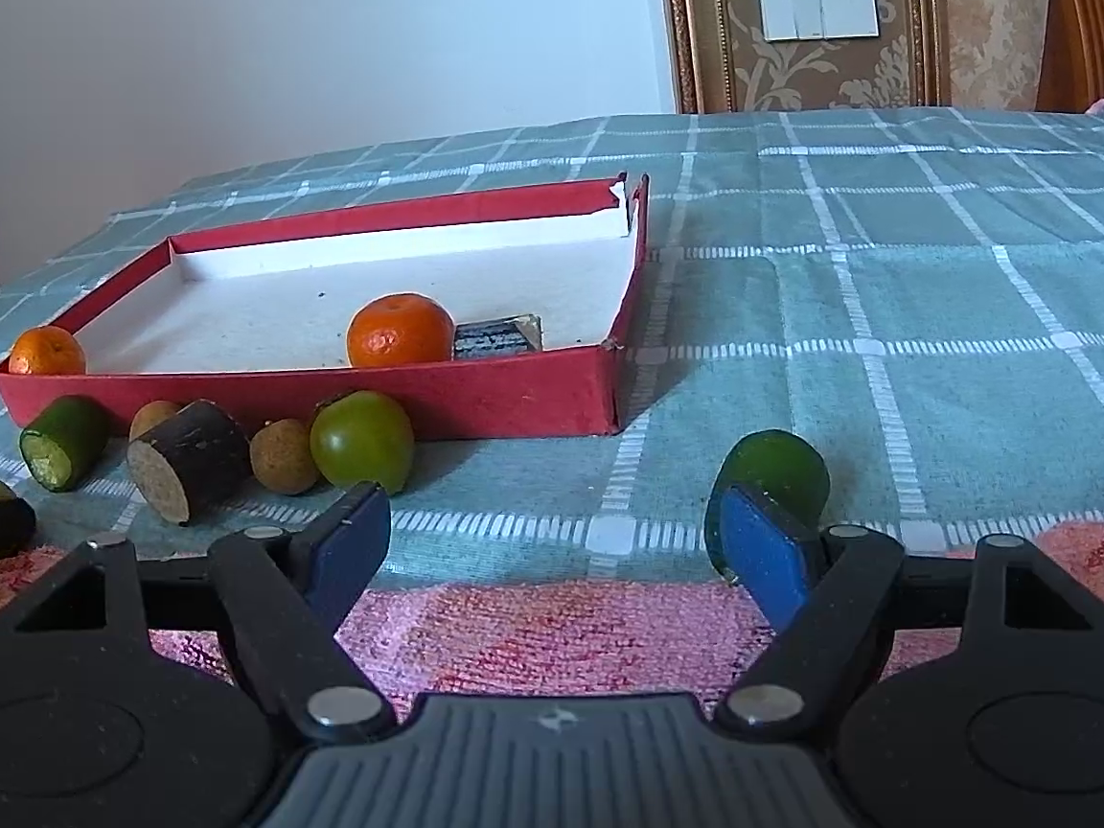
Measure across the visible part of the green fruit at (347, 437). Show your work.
Real span ≈ 3.4 cm
Edge pixels: (310, 432), (414, 447)
Span in pixels = √((414 − 310)² + (447 − 432)²) = 105 px
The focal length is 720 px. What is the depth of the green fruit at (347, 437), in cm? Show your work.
Distance from the camera = focal length × real span ÷ span in pixels = 720 × 3.4 ÷ 105 = 23.3 cm
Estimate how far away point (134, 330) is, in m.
0.385
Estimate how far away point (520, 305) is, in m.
0.340
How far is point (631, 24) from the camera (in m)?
0.935
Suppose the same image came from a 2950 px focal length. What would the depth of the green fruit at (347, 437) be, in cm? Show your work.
Distance from the camera = focal length × real span ÷ span in pixels = 2950 × 3.4 ÷ 105 = 95.5 cm
